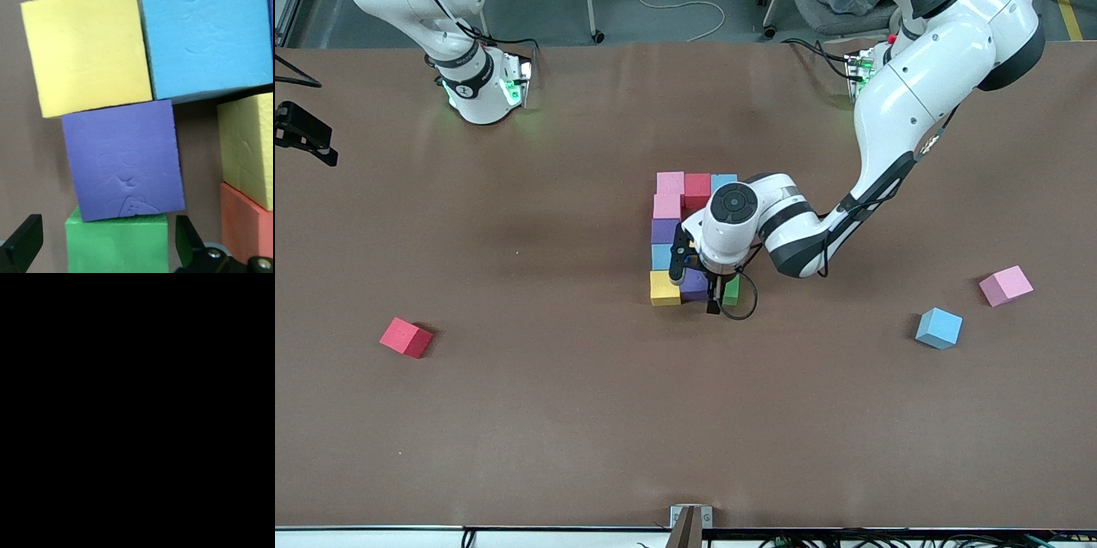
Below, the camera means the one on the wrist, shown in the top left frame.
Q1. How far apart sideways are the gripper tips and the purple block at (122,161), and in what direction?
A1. About 1 centimetre right, I think.

